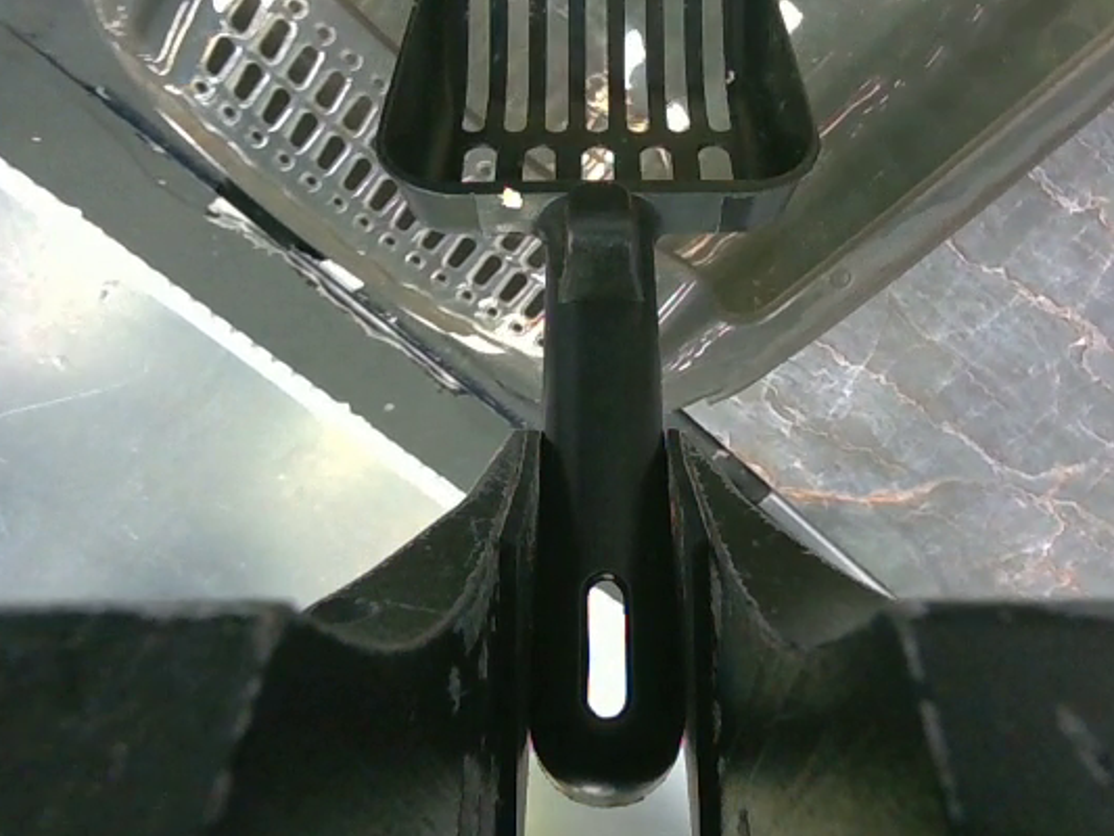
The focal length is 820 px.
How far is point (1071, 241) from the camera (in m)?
0.33
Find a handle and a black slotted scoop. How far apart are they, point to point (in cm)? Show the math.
Handle: at (605, 515), depth ≈ 12.9 cm
Black slotted scoop: at (600, 90), depth ≈ 22.8 cm
Gap in the image plane ≈ 9.8 cm
Depth gap = 22.8 − 12.9 = 9.9 cm
Straight-line distance = √(gap in the image plane² + depth gap²) = √(9.8² + 9.9²) = 13.9 cm
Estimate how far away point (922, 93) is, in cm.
29.3
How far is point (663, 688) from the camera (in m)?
0.12
